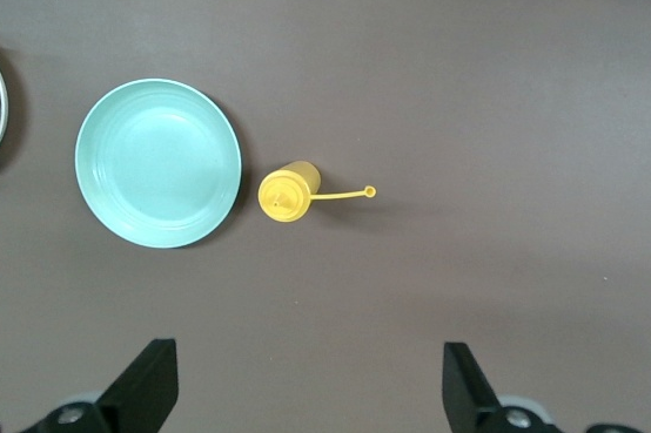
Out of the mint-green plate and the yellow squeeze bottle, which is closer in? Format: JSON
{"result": "yellow squeeze bottle"}
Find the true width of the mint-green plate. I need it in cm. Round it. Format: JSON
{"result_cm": 20}
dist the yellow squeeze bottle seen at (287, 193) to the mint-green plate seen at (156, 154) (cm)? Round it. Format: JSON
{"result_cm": 24}
